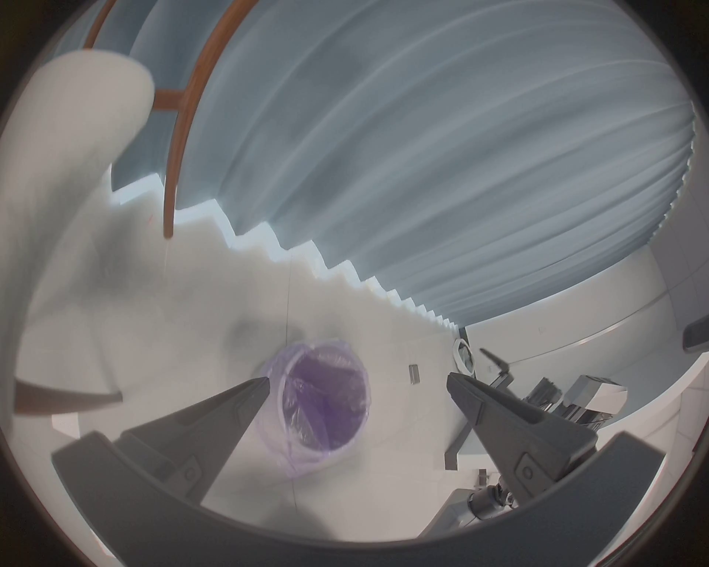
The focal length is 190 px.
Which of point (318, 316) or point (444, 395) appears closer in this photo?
point (318, 316)

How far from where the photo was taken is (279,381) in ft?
0.919

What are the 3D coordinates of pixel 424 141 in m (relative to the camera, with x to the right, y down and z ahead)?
(0.145, -0.301, 0.332)

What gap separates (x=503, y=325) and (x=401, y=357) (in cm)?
159.4

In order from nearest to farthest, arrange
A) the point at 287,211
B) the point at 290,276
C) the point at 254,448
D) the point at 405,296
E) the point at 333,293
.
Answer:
1. the point at 254,448
2. the point at 287,211
3. the point at 290,276
4. the point at 333,293
5. the point at 405,296

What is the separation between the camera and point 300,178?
48.6 cm

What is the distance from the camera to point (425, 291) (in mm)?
1156

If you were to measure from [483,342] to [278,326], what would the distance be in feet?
7.376

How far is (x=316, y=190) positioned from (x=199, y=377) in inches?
22.14

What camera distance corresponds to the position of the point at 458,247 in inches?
30.19

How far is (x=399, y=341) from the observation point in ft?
3.482

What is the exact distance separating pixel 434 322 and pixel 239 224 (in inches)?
63.50

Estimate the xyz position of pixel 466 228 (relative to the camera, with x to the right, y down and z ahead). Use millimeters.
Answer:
(408, -208, 631)

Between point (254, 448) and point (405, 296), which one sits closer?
point (254, 448)

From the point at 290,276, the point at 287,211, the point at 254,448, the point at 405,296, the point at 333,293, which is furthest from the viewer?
the point at 405,296

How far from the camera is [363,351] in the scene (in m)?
0.806

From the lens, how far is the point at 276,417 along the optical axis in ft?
0.834

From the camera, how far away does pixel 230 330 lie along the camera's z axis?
1.456 feet

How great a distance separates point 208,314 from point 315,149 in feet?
1.580

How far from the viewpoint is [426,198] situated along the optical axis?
513 millimetres

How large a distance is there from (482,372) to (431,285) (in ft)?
5.464

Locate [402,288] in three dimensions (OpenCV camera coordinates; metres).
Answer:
(0.273, 0.022, 1.101)
